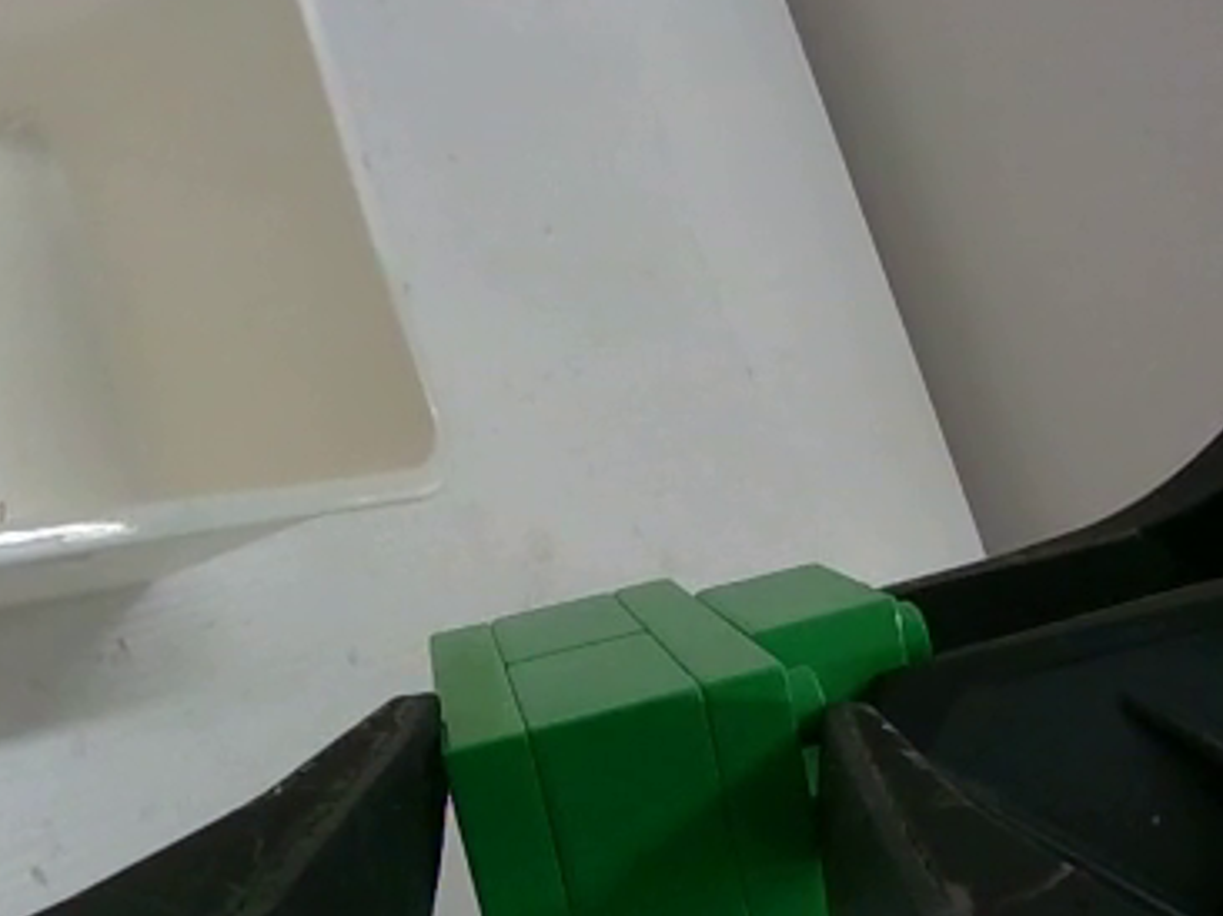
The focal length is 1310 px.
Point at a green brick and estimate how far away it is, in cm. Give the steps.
Location: (616, 720)
Edges: (551, 828), (719, 786)
Size in the image = √((719 − 551)² + (828 − 786)²) = 173 px
Actual size ≈ 1.9 cm
Depth = focal length × actual size ÷ size in the image = 1310 × 1.9 ÷ 173 = 14.4 cm
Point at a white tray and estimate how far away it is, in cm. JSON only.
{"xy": [15, 315], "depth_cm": 31.0}
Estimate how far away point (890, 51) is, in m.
0.740
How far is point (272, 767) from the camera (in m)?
0.335
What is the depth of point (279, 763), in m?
0.337
